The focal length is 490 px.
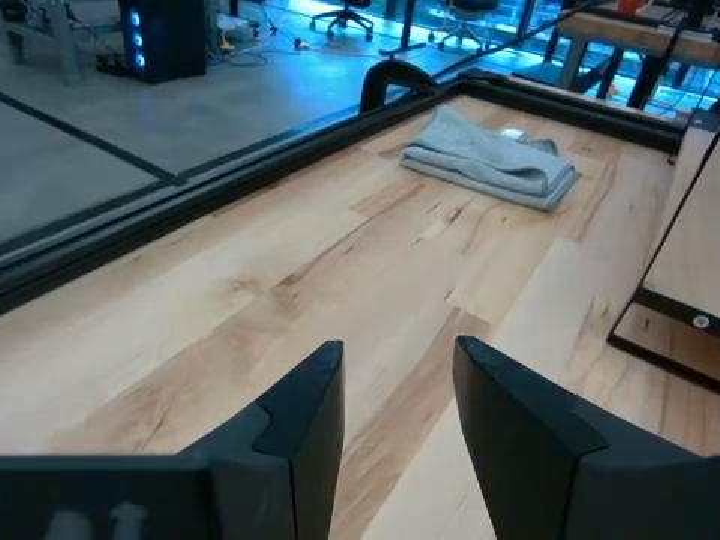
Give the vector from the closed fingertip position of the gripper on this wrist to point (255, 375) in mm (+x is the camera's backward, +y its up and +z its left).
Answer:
(-145, -35, 63)

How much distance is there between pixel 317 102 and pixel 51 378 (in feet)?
10.64

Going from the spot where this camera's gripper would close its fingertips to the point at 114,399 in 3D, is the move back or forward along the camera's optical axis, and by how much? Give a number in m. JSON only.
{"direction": "forward", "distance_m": 0.121}

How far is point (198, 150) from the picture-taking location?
2.45m

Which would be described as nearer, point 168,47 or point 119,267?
point 119,267

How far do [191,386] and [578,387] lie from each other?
0.691 ft

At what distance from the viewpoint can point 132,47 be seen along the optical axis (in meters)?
3.14

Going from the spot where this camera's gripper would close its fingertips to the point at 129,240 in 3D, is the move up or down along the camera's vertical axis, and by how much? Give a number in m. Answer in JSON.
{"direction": "up", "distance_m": 0.040}

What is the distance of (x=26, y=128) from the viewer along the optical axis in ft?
7.98

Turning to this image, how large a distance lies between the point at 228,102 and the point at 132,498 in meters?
3.32

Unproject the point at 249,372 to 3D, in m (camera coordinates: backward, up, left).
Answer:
(-0.254, -0.054, 0.058)

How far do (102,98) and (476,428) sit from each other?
338.2cm

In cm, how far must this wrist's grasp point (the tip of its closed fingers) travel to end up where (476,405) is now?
2.3

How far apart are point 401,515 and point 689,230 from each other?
293 mm

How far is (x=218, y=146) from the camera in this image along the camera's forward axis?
99.60 inches

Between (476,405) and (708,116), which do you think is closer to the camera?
(476,405)

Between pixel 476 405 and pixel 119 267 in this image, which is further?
pixel 119 267

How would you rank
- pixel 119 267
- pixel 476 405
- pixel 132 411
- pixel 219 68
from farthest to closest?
pixel 219 68 → pixel 119 267 → pixel 132 411 → pixel 476 405

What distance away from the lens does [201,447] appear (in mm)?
60

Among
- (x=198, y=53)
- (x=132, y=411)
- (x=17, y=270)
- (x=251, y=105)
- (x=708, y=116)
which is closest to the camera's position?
(x=132, y=411)

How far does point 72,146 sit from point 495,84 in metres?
2.27

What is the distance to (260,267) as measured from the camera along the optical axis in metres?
0.33

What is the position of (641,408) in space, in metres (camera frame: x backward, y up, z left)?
(-0.267, -0.076, -0.155)

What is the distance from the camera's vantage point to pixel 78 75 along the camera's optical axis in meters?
3.08

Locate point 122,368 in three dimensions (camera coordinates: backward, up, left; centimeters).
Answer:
(-24.7, -5.1, 12.3)

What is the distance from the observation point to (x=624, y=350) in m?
0.30

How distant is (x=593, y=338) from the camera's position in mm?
311
